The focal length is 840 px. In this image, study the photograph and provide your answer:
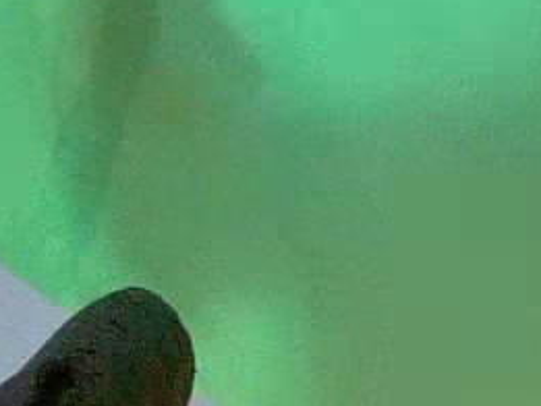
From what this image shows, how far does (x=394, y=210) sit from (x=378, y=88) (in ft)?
0.143

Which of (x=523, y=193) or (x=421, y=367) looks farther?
(x=421, y=367)

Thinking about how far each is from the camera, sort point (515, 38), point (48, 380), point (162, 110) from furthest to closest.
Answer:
point (162, 110)
point (515, 38)
point (48, 380)

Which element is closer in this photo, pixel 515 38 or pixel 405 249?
pixel 515 38

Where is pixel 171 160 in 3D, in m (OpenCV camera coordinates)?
(-0.040, -0.017, 0.361)

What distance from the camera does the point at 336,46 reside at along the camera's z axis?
11.07 inches

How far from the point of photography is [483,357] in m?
0.290

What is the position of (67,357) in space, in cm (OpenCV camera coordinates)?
(-1.9, 1.5, 8.3)

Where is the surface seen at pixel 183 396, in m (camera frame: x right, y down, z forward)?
(-0.010, 0.022, 0.098)

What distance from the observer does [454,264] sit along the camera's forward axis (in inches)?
11.13

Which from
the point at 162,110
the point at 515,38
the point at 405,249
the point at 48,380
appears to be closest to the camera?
the point at 48,380

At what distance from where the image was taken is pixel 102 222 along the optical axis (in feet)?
1.360

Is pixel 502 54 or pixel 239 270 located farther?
pixel 239 270

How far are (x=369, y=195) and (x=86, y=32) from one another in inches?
5.71

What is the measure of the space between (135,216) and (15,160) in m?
0.085

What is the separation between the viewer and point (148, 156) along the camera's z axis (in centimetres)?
37.0

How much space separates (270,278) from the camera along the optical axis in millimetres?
349

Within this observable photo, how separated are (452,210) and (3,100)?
9.68 inches

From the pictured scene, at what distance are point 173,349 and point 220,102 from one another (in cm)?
23.7

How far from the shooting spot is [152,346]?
3.63 inches

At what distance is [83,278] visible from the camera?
447 mm

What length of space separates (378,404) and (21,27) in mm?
225

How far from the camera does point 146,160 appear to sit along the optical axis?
37.1cm
